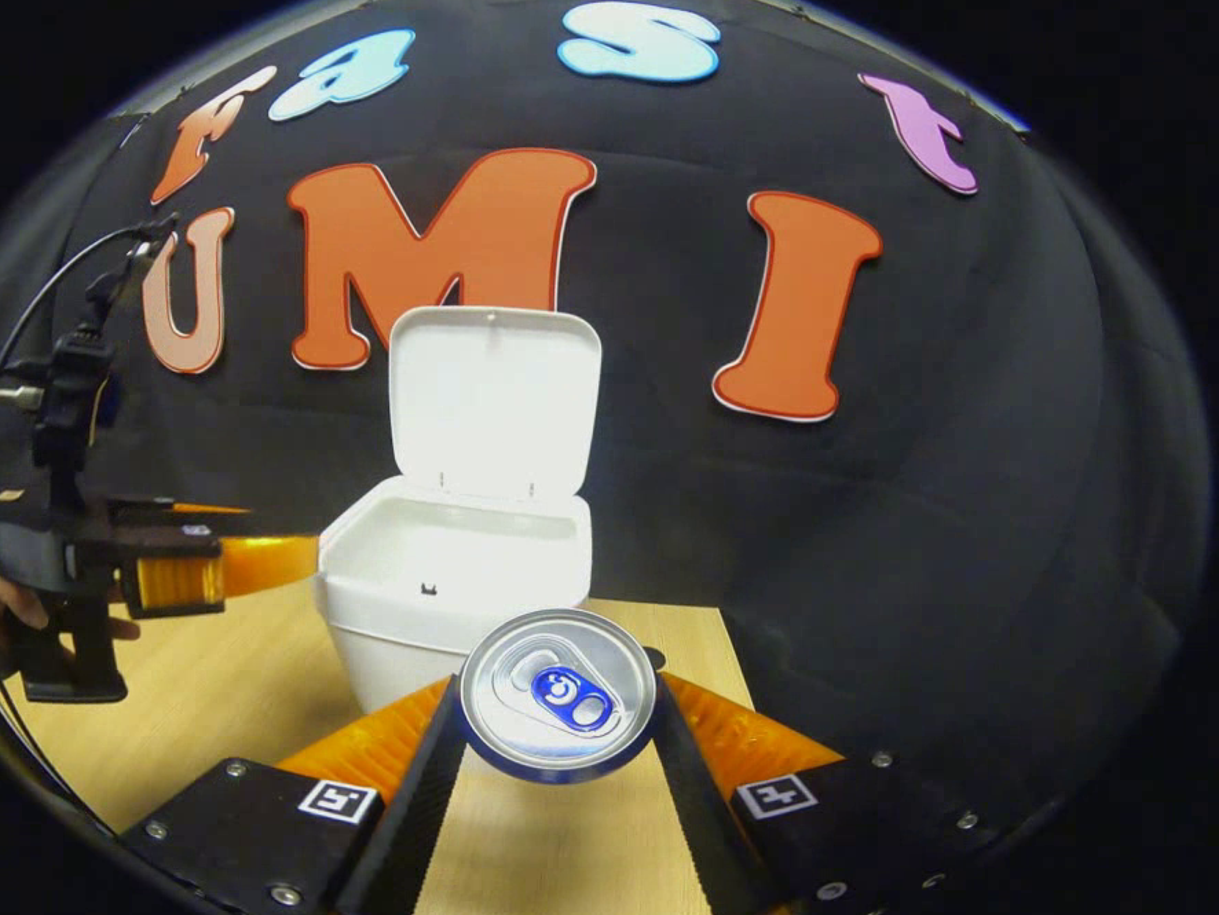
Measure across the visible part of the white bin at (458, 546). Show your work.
Real span ≈ 21.8 cm
Edges: (352, 505), (590, 516)
Span in the image = sqrt((590 - 352)^2 + (516 - 505)^2) = 238 px
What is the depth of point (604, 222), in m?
0.343
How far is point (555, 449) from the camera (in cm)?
39.9
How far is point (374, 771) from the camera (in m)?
0.078
